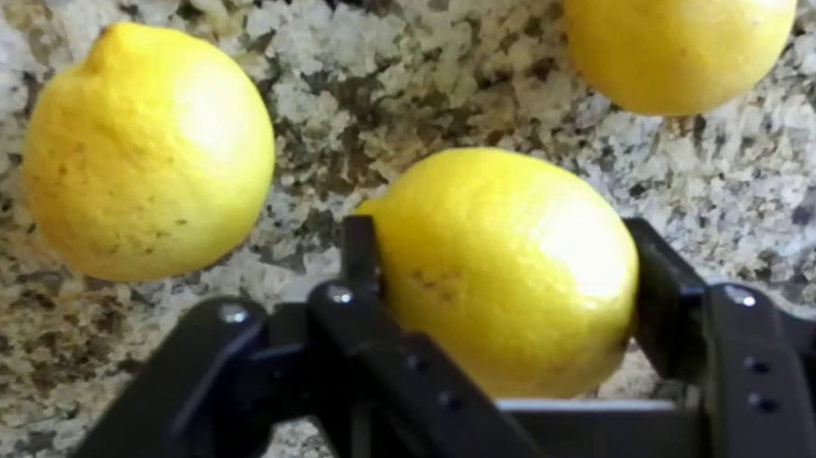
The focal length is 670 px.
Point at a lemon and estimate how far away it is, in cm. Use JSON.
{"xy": [507, 275], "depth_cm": 13.7}
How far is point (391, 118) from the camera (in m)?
0.217
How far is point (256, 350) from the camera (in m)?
0.111
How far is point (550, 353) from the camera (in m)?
0.138
